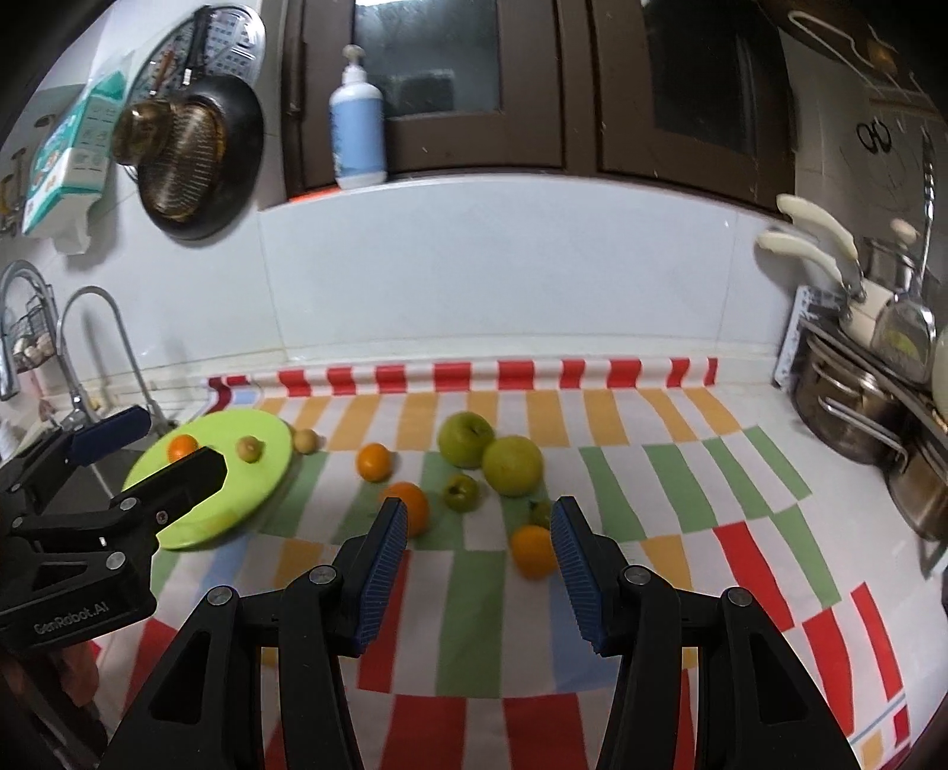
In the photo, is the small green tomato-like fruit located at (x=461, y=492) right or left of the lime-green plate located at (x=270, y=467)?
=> Right.
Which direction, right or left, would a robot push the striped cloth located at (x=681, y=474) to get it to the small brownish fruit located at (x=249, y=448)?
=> Left.
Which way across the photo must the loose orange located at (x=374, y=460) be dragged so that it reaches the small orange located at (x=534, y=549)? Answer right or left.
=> Right.
